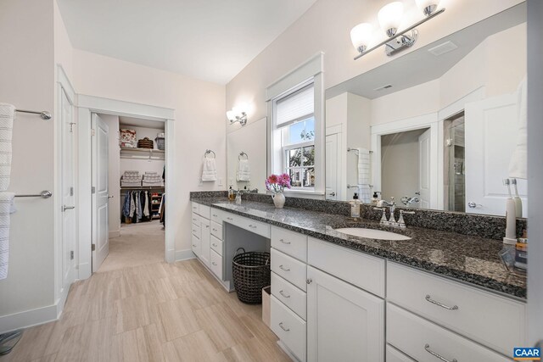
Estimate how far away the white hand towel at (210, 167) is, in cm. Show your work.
Endpoints: (209, 157), (209, 181)
Actual size: about 34.9 cm
Size in the image = 181 - 157 = 24 px
Focal length: about 230 px
Depth = focal length * actual size / size in the image = 230 * 34.9 / 24 = 334.5 cm
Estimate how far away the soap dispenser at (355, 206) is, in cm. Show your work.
Endpoints: (355, 192), (355, 218)
Actual size: about 17.9 cm
Size in the image = 218 - 192 = 26 px
Depth = focal length * actual size / size in the image = 230 * 17.9 / 26 = 158.3 cm
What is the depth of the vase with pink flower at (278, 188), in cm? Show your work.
Endpoints: (278, 174), (278, 208)
Actual size: about 33.2 cm
Size in the image = 208 - 174 = 34 px
Depth = focal length * actual size / size in the image = 230 * 33.2 / 34 = 224.6 cm
